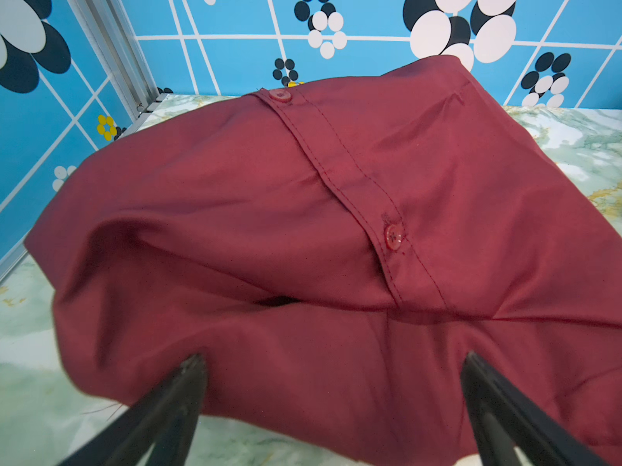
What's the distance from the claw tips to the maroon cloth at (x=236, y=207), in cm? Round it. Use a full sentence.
The maroon cloth at (x=236, y=207) sits 7 cm from the gripper's fingertips.
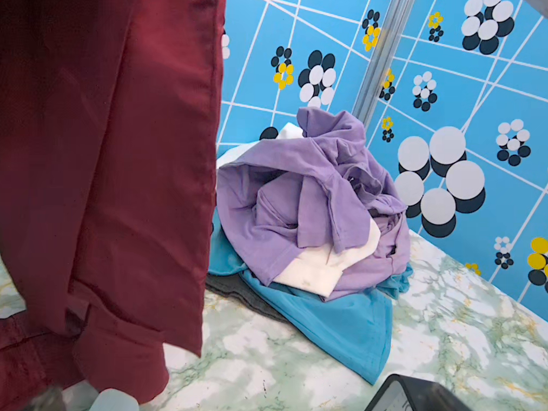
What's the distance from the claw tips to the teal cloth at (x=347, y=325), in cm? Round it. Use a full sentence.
The teal cloth at (x=347, y=325) sits 42 cm from the gripper's fingertips.
